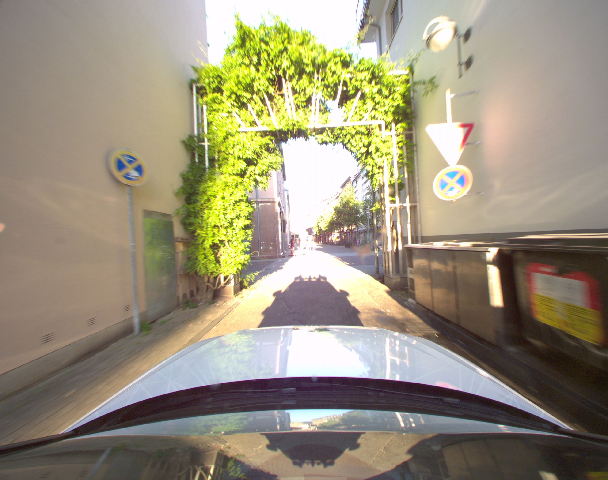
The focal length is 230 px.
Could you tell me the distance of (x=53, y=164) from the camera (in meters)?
2.77

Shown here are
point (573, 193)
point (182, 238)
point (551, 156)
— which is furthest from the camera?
point (182, 238)

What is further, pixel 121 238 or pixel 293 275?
pixel 293 275

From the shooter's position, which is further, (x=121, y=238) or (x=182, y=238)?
(x=182, y=238)

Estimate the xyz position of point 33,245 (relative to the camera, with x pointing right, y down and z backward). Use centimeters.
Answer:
(-311, 8, -257)

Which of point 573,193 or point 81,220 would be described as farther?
point 81,220

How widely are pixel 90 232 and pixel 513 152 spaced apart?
628 cm

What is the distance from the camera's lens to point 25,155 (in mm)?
2532

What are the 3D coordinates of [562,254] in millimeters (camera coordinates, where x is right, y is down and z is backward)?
(2287, 142, -2044)

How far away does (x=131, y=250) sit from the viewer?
3.99 metres

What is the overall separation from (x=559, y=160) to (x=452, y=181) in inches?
55.4

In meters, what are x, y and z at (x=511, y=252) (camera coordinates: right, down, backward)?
(2.39, 0.15, -2.68)

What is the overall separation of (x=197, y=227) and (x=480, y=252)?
587cm

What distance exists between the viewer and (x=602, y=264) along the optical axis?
5.86 ft

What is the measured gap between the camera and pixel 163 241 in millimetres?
4933

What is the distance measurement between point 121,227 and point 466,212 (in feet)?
20.5

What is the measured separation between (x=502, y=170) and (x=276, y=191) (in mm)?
18669

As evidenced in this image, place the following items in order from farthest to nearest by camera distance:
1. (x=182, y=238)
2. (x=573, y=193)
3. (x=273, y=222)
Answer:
1. (x=273, y=222)
2. (x=182, y=238)
3. (x=573, y=193)

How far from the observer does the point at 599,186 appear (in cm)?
241

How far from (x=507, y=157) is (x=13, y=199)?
6.31 metres

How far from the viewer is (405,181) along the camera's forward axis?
631cm

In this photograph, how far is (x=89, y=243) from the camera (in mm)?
3226

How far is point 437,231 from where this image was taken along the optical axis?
548 centimetres
